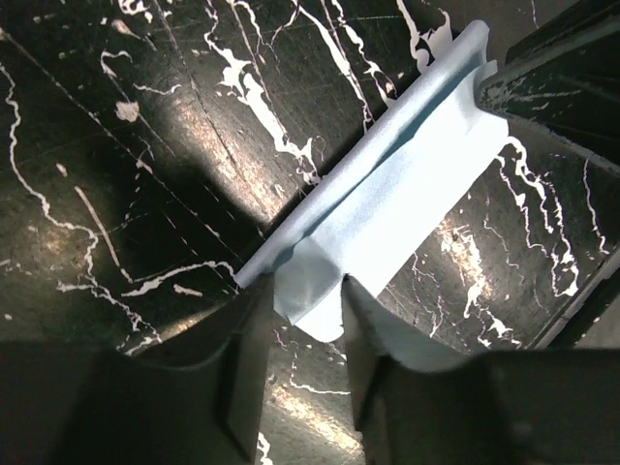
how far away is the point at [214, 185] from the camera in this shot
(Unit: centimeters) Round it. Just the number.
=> 13
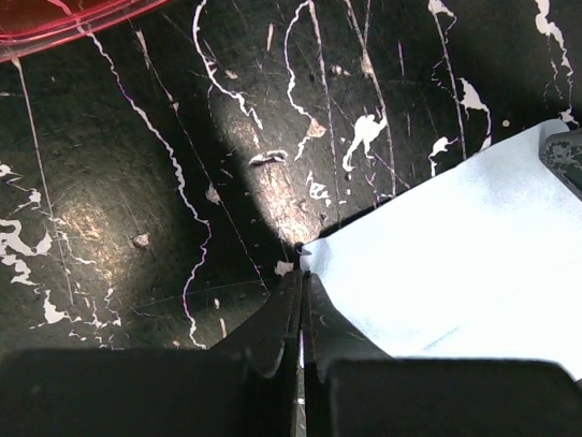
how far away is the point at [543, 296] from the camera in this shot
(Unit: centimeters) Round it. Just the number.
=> 18
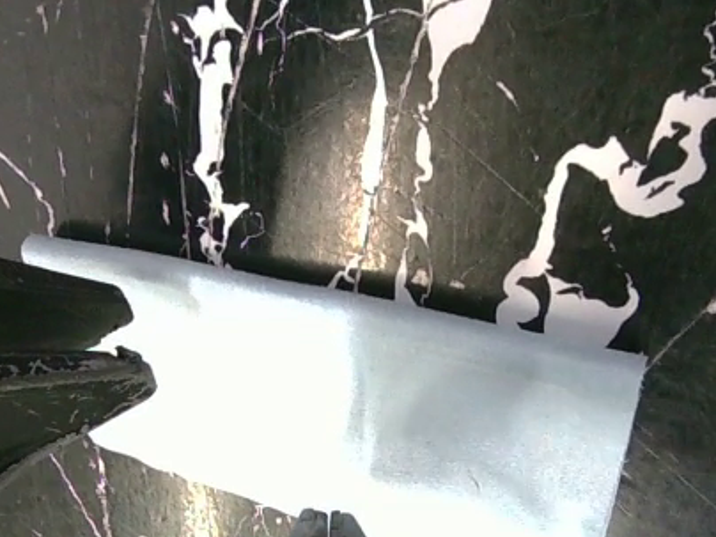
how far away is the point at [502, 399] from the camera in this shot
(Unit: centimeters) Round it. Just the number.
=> 15
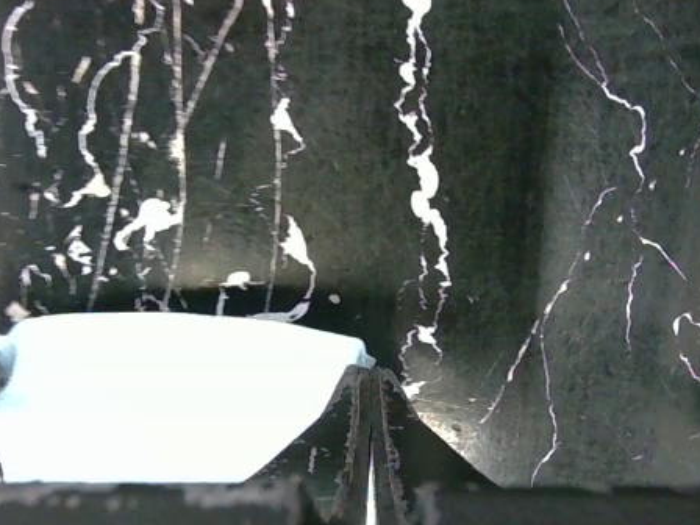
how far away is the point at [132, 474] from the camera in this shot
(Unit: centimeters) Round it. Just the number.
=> 19
